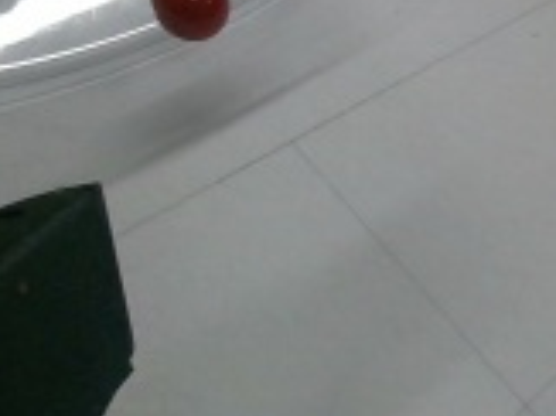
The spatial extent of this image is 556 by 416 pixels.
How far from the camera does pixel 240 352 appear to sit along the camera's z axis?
0.565 feet

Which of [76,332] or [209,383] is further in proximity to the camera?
[209,383]

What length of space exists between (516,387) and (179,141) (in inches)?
4.15

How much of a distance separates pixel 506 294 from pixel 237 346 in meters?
0.070

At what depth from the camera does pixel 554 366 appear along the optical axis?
0.177m

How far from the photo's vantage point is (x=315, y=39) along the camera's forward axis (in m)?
0.224

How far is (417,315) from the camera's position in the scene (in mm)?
181

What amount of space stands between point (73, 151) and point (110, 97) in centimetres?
1.9

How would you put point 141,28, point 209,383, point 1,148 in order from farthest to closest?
point 141,28, point 1,148, point 209,383

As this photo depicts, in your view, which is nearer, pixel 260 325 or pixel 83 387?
pixel 83 387

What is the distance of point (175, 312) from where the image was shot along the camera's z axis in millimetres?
176

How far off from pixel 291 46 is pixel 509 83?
6.7cm

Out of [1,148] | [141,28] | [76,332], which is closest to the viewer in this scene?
[76,332]

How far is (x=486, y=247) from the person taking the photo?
0.635ft

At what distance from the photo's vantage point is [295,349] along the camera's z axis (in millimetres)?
174

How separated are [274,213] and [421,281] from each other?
0.134ft

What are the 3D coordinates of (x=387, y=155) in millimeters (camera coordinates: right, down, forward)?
(30, -15, 205)

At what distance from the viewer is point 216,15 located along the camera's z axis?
181 mm

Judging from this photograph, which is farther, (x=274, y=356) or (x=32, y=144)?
(x=32, y=144)

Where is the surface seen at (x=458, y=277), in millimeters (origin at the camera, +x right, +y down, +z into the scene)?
(47, 18, 188)

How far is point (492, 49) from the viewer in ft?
0.758

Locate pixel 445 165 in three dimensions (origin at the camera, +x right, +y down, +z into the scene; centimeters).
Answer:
(4.7, -1.2, 20.6)

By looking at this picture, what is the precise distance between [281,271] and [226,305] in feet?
0.052
